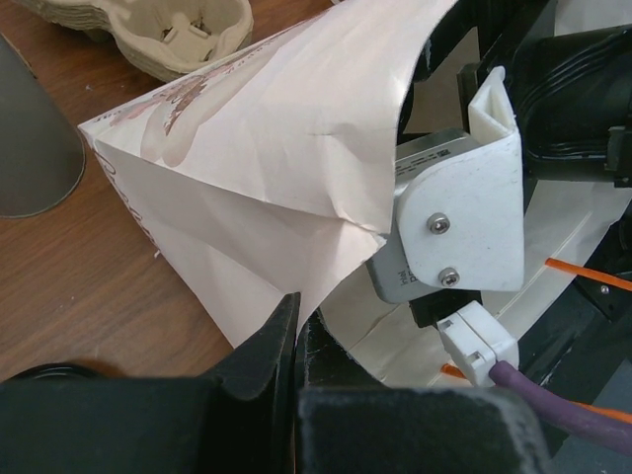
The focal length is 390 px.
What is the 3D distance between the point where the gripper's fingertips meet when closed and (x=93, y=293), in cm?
24.7

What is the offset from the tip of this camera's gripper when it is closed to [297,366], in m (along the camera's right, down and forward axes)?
(0.003, 0.003, -0.064)

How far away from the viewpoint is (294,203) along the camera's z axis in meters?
0.12

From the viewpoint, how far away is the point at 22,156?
263 mm

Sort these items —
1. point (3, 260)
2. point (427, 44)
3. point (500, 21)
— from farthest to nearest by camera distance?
point (3, 260) > point (500, 21) > point (427, 44)

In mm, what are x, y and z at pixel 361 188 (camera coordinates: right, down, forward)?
(10, -13, 99)

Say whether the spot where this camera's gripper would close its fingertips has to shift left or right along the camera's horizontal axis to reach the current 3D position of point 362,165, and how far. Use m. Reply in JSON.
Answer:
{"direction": "right", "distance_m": 0.018}

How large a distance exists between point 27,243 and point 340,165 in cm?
32.8

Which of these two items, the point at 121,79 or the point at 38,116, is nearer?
the point at 38,116

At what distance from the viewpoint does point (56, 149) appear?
0.29m

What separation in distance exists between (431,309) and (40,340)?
316 millimetres

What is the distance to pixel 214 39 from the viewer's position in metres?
0.37

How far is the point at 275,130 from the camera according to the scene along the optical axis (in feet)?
0.37

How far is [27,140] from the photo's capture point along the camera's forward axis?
0.854 feet

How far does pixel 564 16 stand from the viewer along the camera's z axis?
0.501 feet

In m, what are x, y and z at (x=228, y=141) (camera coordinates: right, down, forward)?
(-0.032, -0.033, 0.129)

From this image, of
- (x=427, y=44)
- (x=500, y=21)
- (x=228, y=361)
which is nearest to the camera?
(x=228, y=361)

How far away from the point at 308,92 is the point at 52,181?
0.29 metres

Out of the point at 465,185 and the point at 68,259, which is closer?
the point at 465,185

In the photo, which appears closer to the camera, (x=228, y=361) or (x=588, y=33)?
(x=228, y=361)

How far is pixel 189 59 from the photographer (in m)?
0.36

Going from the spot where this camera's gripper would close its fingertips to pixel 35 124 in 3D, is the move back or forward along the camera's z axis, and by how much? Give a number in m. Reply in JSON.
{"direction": "forward", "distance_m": 0.115}

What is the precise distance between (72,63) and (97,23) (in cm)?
5.9

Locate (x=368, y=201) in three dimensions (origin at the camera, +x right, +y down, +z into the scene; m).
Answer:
(0.012, -0.010, 0.099)

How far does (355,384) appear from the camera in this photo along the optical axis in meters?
0.07

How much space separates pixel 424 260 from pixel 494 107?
5.0cm

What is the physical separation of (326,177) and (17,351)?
32.0 cm
